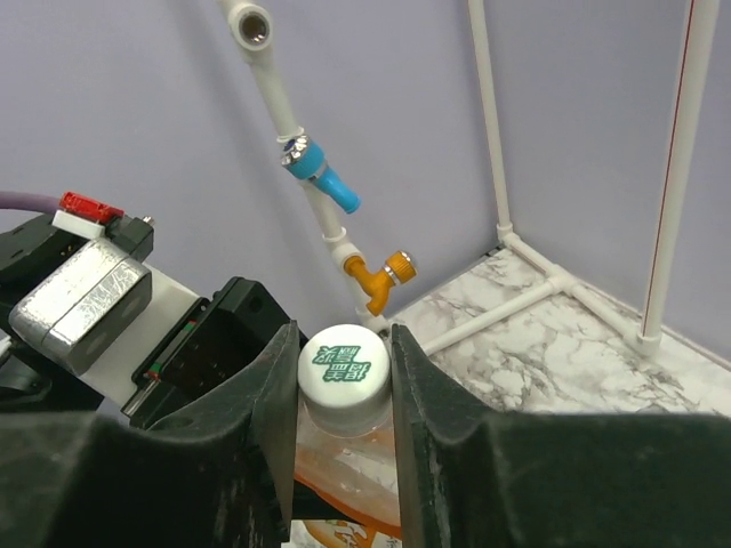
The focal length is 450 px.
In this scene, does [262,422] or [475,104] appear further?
[475,104]

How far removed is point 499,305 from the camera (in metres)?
0.841

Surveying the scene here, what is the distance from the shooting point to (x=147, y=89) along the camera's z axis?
56.9 centimetres

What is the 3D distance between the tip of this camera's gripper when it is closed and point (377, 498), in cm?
8.4

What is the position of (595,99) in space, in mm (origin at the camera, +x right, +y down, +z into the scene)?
(316, -247, 617)

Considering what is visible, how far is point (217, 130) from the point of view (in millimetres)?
632

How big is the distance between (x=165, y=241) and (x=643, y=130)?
0.684 metres

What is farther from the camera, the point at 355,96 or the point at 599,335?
the point at 599,335

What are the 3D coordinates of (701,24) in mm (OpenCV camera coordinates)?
(304, -231, 404)

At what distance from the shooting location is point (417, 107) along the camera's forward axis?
2.522 feet

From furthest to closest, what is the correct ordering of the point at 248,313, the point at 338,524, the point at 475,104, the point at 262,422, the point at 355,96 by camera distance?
the point at 475,104 > the point at 355,96 > the point at 338,524 > the point at 248,313 > the point at 262,422

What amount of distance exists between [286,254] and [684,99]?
0.587 metres

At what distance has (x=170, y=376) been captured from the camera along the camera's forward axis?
19.3cm

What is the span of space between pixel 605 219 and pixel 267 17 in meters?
0.590

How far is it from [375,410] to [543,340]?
2.376ft

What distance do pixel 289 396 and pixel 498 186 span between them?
86.3 centimetres

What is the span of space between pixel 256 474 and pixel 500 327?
78.9cm

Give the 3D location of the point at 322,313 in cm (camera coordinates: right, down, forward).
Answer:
(-9.1, 7.1, 88.1)

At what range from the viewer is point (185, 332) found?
0.669ft

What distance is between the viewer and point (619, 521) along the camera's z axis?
0.029m

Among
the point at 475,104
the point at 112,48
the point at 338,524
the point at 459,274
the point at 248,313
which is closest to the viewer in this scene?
the point at 248,313

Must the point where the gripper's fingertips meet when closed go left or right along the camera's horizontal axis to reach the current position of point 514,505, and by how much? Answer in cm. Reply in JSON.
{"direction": "right", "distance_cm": 1.8}

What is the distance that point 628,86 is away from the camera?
0.565 meters

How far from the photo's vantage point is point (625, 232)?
701mm

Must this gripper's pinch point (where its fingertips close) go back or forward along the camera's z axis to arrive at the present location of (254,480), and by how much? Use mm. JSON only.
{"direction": "back", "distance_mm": 62}

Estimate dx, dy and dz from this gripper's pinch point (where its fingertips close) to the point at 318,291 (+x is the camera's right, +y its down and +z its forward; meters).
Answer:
(-0.091, 0.008, 0.701)

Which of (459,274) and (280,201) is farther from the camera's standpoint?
(459,274)
